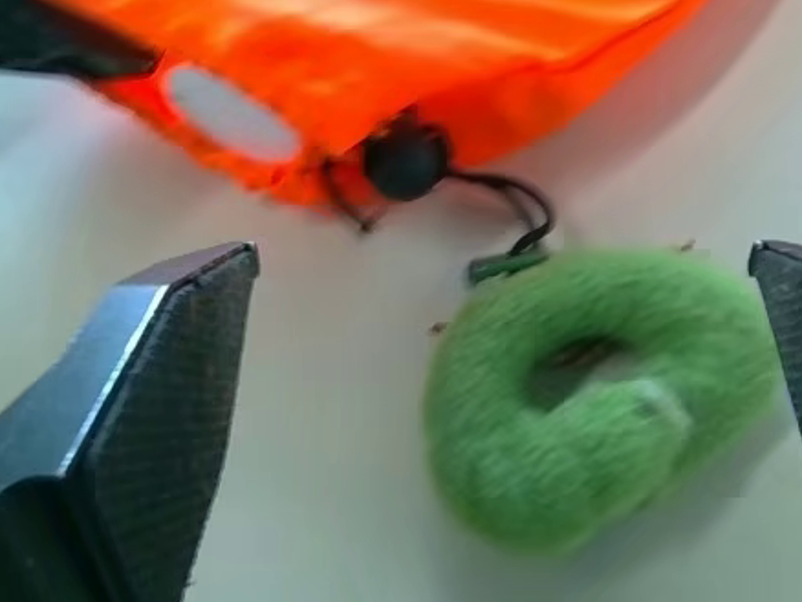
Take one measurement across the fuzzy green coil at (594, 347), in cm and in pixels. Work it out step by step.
Actual span ≈ 5.4 cm
Opposite edges: (584, 249), (614, 520)
Span in pixels = sqrt((614 - 584)^2 + (520 - 249)^2) = 273 px
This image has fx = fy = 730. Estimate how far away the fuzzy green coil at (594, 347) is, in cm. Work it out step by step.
Distance = focal length * actual span / span in pixels = 730 * 5.4 / 273 = 14.4 cm
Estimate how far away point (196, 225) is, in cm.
19.3
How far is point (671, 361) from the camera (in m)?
0.139
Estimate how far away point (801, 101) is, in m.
0.191
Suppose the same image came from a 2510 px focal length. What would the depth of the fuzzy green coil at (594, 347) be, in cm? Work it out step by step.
Distance = focal length * actual span / span in pixels = 2510 * 5.4 / 273 = 49.6 cm
